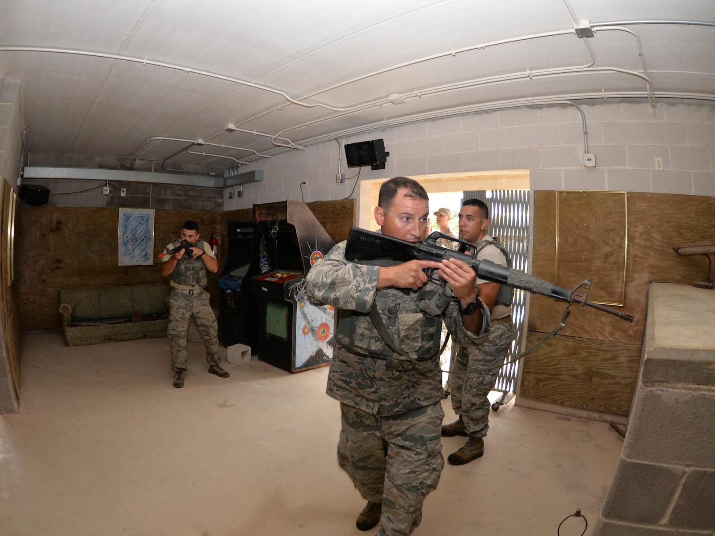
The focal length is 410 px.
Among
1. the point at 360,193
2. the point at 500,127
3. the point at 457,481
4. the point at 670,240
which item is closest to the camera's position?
the point at 457,481

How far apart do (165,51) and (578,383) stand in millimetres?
4289

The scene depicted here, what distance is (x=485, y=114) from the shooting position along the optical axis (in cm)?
408

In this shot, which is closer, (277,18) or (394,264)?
(394,264)

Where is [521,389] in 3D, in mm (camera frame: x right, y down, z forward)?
(1547, 1150, 3824)

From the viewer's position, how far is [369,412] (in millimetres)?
1782

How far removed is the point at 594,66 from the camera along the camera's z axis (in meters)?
2.96

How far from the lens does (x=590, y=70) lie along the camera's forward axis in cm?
301

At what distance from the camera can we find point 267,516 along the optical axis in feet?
6.93

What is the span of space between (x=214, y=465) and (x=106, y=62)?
3102 millimetres

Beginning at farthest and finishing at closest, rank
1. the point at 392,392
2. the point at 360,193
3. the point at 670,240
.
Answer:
the point at 360,193, the point at 670,240, the point at 392,392

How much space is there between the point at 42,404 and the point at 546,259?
4573 mm

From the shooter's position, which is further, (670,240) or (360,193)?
(360,193)

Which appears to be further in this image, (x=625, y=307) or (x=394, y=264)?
(x=625, y=307)

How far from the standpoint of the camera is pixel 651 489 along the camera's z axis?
1120mm

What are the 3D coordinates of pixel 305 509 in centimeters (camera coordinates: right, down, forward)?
(-28, 129, 217)

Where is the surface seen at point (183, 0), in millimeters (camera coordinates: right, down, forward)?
(-995, -1533, 2388)

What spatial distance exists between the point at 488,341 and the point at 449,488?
96 centimetres

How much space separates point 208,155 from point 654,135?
581 cm

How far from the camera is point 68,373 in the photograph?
4357mm

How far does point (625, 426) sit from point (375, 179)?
355 cm

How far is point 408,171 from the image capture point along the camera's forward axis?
4633mm

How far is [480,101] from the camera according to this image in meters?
3.85
